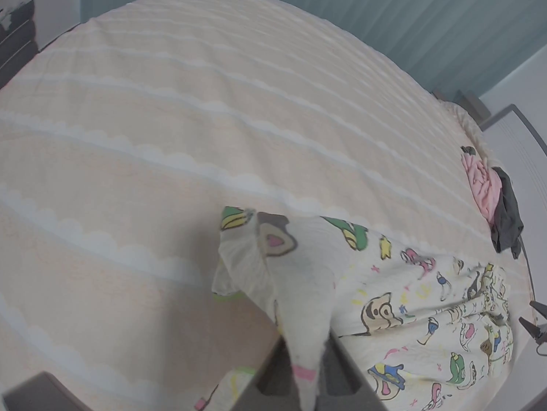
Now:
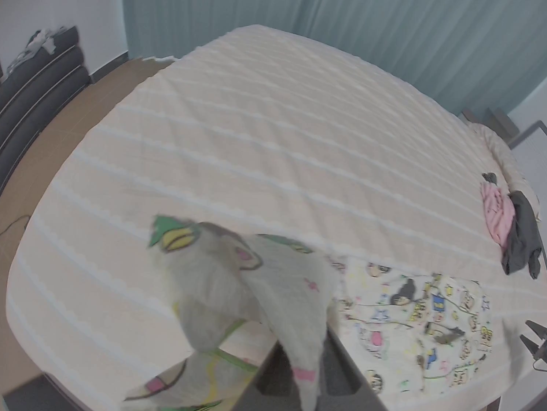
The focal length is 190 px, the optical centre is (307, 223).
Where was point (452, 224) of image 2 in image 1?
[446, 190]
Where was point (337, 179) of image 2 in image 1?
[297, 109]
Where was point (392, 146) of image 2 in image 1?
[369, 94]
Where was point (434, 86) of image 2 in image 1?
[407, 62]
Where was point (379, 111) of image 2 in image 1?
[352, 62]
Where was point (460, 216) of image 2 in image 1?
[450, 182]
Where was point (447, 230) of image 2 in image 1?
[442, 195]
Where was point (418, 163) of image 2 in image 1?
[400, 118]
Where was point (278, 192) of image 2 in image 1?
[198, 116]
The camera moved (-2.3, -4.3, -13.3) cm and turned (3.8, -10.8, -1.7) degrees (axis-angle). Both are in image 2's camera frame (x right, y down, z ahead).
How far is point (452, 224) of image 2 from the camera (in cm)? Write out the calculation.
In image 1: (446, 190)
Lens distortion: too large to triangulate
Estimated depth ~ 41.8 cm
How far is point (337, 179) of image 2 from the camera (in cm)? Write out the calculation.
In image 1: (297, 109)
Lens distortion: too large to triangulate
Estimated depth ~ 35.3 cm
